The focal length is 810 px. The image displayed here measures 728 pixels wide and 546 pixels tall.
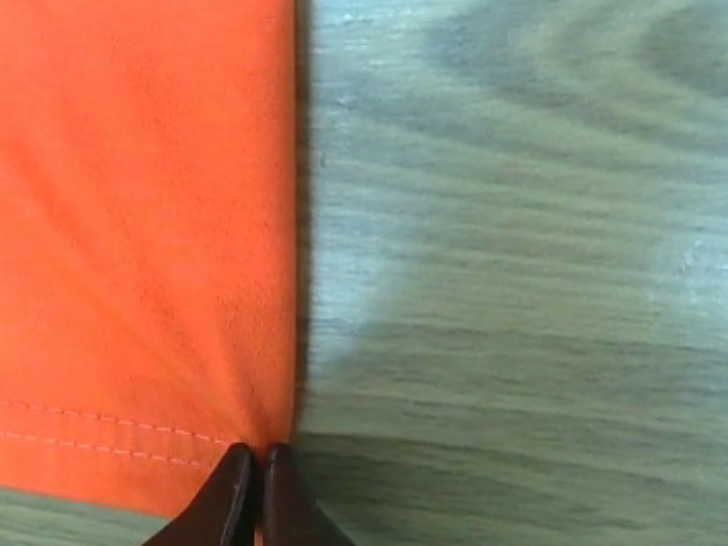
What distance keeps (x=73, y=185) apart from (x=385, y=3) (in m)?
0.061

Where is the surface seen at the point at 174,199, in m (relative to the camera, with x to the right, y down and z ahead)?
(-0.032, -0.012, 0.137)

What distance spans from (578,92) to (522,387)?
0.046m

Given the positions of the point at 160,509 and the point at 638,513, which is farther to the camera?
the point at 160,509

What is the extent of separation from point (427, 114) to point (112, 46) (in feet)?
0.172

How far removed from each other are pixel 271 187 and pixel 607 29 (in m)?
0.054

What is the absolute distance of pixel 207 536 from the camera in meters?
0.096

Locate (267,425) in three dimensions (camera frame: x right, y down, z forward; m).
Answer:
(-0.017, 0.027, 0.145)

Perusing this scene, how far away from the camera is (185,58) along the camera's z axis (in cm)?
13.1

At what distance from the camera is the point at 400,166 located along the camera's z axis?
5.14 inches

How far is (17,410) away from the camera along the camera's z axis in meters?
0.157

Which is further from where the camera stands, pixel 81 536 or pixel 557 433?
pixel 81 536

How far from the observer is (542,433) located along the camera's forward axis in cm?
13.5

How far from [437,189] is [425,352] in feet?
0.089

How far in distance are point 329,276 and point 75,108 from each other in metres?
0.052

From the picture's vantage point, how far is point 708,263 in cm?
12.2

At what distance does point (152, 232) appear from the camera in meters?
0.139

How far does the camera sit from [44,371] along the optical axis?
0.153 meters

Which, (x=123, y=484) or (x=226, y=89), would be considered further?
(x=123, y=484)

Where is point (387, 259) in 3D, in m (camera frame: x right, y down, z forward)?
(0.004, -0.002, 0.135)

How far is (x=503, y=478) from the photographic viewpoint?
138 millimetres
